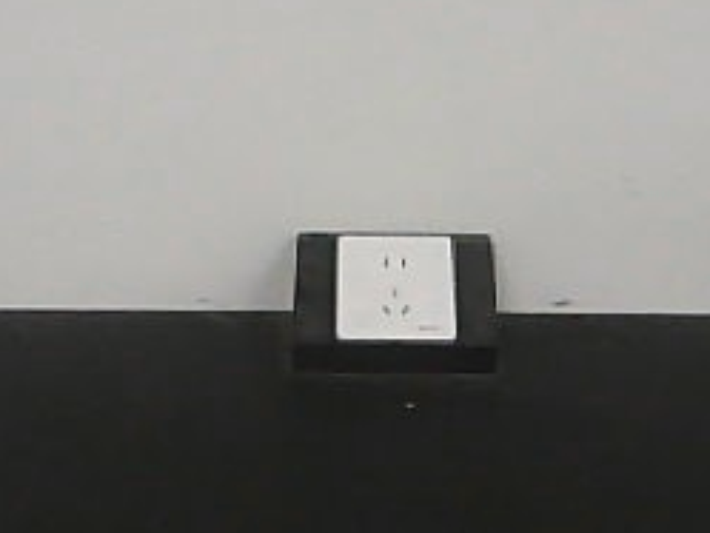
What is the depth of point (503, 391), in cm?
99.0
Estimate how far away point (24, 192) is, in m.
1.040
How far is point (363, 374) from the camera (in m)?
0.995
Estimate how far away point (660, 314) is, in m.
1.074
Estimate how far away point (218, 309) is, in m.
1.082
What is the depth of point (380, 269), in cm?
102.0
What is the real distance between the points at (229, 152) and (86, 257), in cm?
14.0
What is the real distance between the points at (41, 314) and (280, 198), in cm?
20.8
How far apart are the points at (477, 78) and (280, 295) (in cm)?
22.5
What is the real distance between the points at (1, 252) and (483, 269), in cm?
36.3
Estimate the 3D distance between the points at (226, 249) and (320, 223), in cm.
7.4
